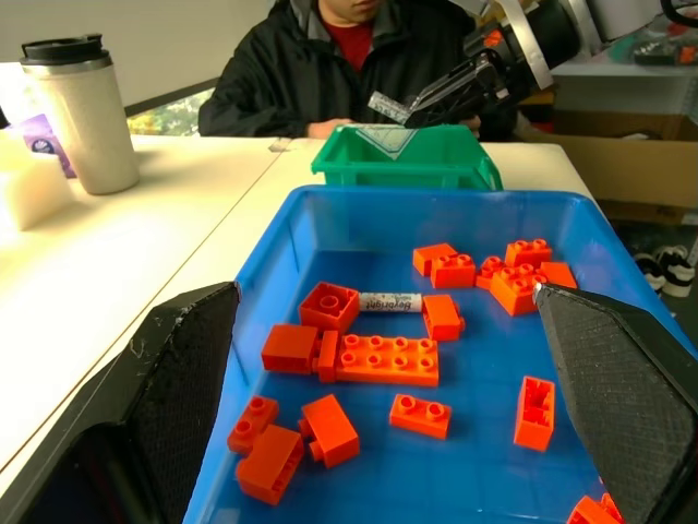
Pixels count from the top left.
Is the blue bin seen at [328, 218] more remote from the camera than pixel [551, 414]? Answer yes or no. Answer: Yes.
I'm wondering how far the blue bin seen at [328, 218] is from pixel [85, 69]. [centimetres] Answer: 33.0 centimetres.
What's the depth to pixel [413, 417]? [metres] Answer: 0.223 metres.
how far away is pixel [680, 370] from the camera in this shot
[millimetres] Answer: 60 millimetres.
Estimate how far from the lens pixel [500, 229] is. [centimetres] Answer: 35.2 centimetres.
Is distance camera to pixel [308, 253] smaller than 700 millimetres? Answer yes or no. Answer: Yes.
